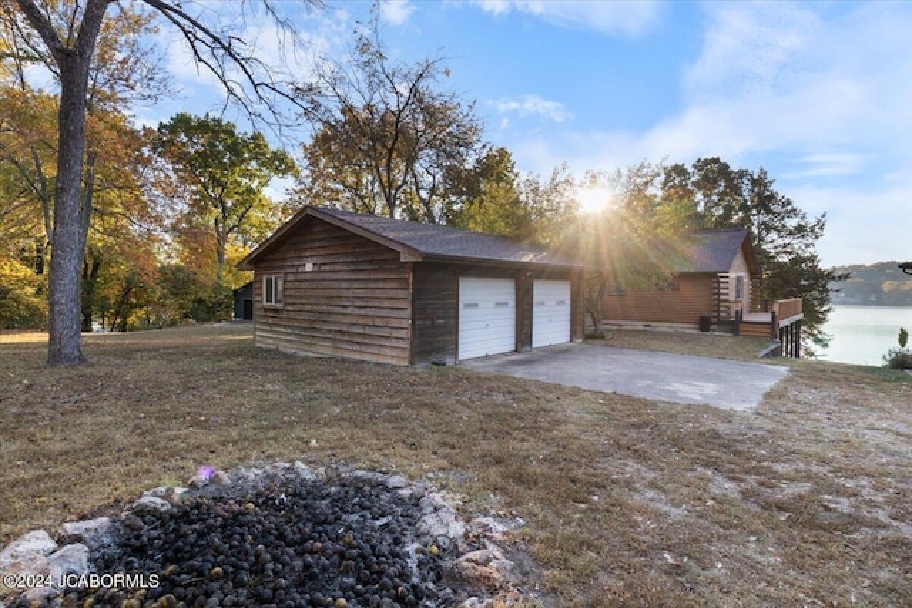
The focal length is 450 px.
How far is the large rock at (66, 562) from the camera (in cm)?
218.6
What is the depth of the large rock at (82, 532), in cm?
249.2
